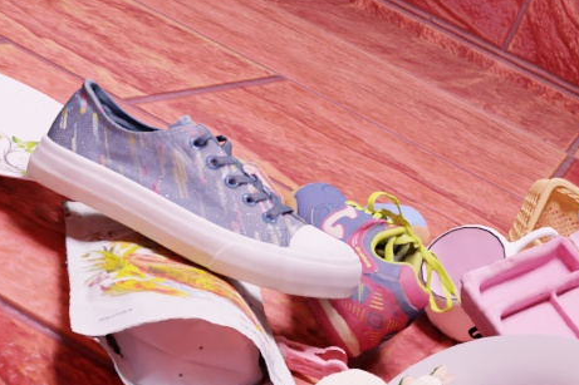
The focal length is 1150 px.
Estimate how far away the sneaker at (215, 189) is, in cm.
75.2
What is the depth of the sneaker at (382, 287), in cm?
88.3
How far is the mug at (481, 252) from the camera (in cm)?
93.7
